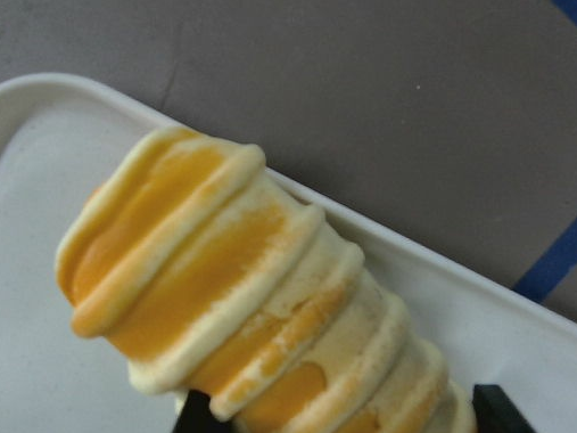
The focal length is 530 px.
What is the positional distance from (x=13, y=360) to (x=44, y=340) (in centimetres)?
1.2

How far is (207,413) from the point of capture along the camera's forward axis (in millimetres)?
124

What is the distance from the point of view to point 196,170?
124 millimetres

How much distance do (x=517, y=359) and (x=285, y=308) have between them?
0.285 ft

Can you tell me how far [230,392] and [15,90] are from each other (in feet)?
0.372

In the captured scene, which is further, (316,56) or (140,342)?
(316,56)

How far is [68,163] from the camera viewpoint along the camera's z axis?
0.534 feet

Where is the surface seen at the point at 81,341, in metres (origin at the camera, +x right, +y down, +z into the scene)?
(-0.064, 0.039, 0.166)

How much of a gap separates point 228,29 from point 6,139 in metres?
0.075

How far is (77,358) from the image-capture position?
0.545 feet

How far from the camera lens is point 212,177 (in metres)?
0.122

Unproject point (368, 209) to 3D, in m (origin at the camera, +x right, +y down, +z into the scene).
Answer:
(0.025, -0.002, 0.163)

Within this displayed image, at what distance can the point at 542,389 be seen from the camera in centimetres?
16.2

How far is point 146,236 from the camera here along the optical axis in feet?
0.396

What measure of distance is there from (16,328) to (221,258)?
3.42 inches

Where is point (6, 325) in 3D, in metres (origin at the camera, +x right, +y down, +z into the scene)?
(-0.087, 0.034, 0.166)

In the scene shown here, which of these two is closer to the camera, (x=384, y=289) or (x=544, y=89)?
(x=384, y=289)

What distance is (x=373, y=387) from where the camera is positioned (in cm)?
11.6

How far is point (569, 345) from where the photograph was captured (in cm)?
16.1

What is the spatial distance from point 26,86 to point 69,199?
3.7 cm

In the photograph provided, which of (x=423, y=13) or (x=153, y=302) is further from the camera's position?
(x=423, y=13)
